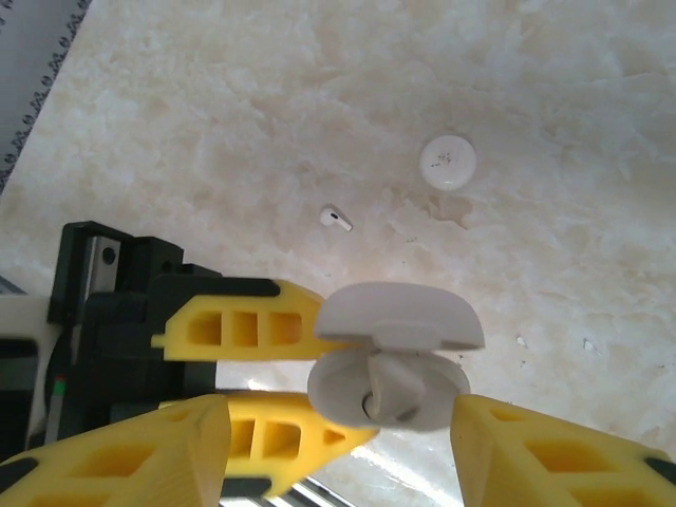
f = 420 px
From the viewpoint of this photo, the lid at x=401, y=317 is 10.3 cm away.
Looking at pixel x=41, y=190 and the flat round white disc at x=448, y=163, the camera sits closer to the flat round white disc at x=448, y=163.
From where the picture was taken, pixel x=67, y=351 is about 12.9 cm away.
